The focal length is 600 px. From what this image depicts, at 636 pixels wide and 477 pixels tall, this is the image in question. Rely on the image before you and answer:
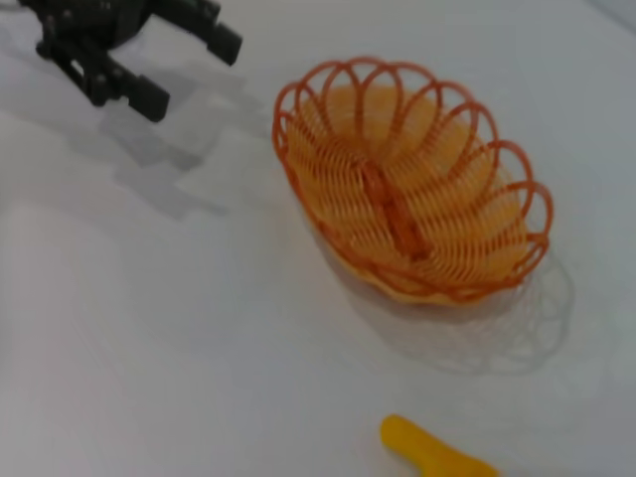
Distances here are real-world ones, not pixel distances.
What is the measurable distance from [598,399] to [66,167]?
1.006ft

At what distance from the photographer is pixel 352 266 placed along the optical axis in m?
0.27

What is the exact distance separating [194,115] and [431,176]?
6.24 inches

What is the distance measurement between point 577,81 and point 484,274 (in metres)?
0.22

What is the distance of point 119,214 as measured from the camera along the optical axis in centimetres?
33.1

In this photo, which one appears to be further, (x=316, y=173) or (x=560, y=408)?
(x=316, y=173)

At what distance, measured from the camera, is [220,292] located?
11.77 inches

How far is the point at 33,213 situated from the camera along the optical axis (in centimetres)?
32.8

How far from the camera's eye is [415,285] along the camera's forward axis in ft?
0.85

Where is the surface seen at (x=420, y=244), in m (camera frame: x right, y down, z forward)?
(0.051, 0.003, 0.317)

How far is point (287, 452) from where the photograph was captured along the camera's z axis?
248 mm

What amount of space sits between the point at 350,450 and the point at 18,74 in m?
0.34

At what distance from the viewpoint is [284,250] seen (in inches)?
12.55

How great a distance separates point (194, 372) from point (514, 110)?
0.28m

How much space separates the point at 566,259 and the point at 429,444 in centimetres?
14.2

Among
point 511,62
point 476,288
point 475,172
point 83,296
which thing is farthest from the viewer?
point 511,62

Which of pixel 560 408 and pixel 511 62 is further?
pixel 511 62

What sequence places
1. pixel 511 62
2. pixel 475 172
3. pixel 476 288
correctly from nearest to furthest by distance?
pixel 476 288 → pixel 475 172 → pixel 511 62

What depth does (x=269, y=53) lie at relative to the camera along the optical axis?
1.457 ft

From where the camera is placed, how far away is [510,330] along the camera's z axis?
29.2 centimetres

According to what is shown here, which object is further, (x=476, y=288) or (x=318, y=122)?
(x=318, y=122)

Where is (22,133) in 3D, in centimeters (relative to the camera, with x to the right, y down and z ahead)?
(-18.5, -6.5, 37.2)

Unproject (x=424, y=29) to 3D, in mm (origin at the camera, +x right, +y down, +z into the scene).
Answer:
(79, -165, 475)
